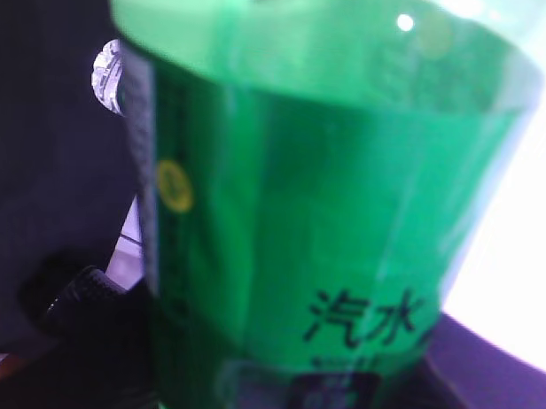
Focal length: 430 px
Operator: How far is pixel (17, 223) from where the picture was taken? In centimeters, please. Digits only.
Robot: 28.9
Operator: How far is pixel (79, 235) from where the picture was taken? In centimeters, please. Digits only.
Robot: 35.7
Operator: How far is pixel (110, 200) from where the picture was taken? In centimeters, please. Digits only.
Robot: 37.5
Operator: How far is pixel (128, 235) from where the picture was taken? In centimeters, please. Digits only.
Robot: 41.3
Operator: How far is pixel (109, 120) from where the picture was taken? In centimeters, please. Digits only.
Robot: 33.2
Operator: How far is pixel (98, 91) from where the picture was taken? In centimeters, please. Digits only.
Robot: 30.3
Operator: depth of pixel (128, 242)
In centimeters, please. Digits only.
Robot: 41.2
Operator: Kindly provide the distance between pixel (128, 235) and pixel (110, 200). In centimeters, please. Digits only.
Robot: 5.0
